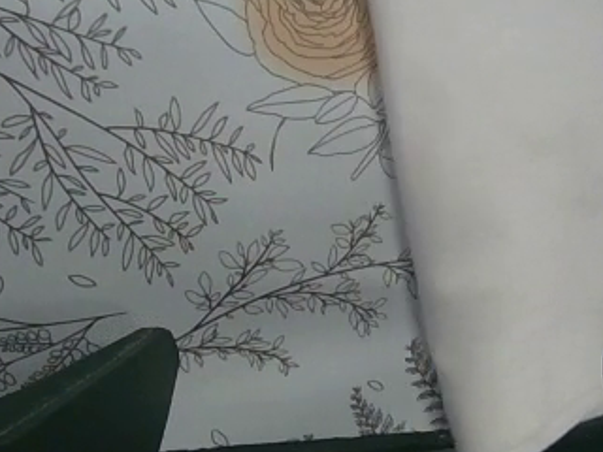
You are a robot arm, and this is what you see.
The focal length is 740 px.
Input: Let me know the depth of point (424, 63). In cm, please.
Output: 17.3 cm
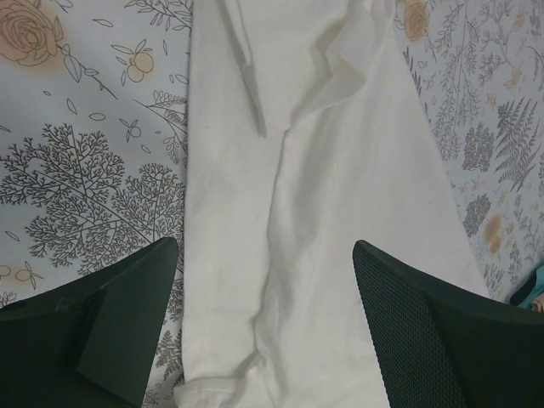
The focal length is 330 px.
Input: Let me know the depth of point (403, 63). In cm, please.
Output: 26.8 cm
